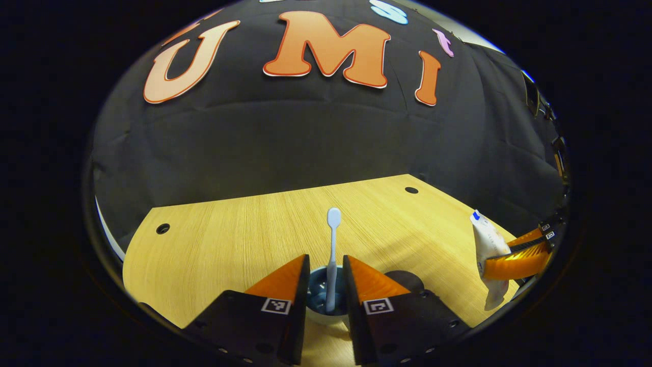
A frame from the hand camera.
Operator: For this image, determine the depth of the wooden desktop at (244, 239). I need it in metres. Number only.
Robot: 0.331
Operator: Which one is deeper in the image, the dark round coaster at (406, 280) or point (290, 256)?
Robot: point (290, 256)
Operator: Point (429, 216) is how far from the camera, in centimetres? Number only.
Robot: 41.8
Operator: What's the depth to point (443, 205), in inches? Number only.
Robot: 18.4
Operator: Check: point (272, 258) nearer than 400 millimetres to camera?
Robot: yes
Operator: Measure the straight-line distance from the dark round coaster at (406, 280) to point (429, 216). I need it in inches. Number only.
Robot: 10.6
